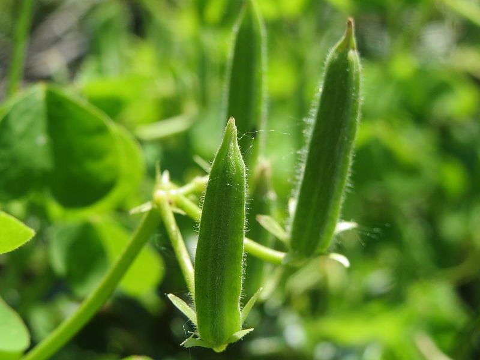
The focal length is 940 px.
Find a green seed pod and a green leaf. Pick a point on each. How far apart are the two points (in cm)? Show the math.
Green seed pod: at (327, 150), depth ≈ 5.5 cm
Green leaf: at (80, 150), depth ≈ 6.8 cm
Gap in the image plane ≈ 1.7 cm
Depth gap = 6.8 - 5.5 = 1.3 cm
Total distance = √(gap in the image plane² + depth gap²) = √(1.7² + 1.3²) = 2.1 cm
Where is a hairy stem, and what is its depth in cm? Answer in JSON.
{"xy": [175, 237], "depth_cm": 5.4}
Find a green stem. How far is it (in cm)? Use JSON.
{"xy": [248, 242], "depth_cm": 5.5}
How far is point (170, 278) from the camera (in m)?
0.091
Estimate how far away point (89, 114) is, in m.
0.066
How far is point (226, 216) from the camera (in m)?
0.049
